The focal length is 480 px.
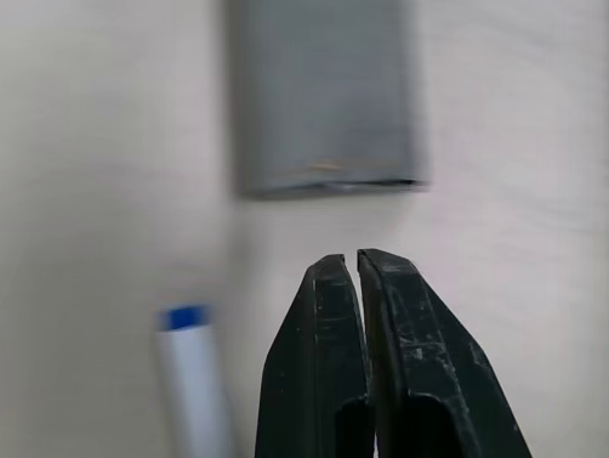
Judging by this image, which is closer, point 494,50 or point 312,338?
point 312,338

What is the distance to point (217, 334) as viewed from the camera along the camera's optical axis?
0.172 meters

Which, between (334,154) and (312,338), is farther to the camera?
(334,154)

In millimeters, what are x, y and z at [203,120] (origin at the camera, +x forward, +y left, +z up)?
(173, 37, 40)

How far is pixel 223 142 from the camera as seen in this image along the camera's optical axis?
0.567 feet

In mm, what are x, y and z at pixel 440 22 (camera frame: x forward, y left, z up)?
(171, -49, 75)

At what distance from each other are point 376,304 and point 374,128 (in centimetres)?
9.7

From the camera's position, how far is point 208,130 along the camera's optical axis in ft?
0.568

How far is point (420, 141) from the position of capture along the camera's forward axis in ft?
0.558

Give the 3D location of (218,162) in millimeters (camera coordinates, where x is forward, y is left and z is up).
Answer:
(173, 31, 24)

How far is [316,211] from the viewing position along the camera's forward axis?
17.1 cm

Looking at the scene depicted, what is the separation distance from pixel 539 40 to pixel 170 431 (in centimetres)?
19.6

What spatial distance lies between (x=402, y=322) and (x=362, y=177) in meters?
0.095

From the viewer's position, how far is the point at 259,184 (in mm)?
168

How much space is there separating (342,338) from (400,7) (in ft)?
0.460

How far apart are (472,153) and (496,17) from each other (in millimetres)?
51

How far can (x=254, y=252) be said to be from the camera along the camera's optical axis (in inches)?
6.78

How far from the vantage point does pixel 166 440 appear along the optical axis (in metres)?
0.173

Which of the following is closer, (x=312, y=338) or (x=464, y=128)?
(x=312, y=338)

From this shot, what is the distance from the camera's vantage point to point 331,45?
16.5cm

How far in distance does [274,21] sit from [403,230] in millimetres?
88
